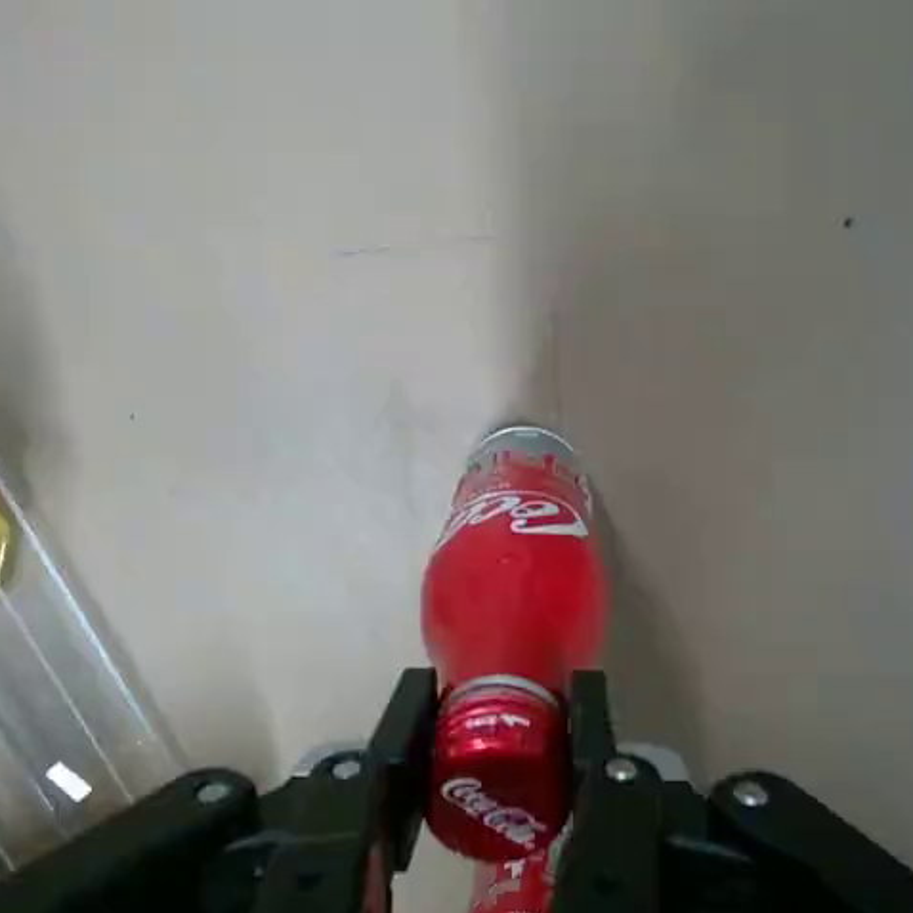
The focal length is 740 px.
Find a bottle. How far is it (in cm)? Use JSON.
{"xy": [514, 581], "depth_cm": 16.8}
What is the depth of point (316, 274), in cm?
29.4
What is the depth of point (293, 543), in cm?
32.3
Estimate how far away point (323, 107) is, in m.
0.28
